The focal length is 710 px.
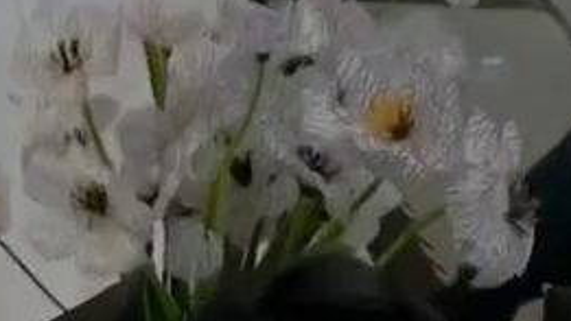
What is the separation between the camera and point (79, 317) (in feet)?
0.299

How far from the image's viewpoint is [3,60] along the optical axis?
1.848 feet

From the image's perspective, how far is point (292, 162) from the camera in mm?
142

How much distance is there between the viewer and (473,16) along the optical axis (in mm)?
2439

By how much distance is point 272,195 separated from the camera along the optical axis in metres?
0.141

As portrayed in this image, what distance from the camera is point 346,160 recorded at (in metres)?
0.142

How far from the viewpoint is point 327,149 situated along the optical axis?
0.465 ft

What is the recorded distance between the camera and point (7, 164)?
0.505 m

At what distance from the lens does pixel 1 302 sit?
0.441 meters
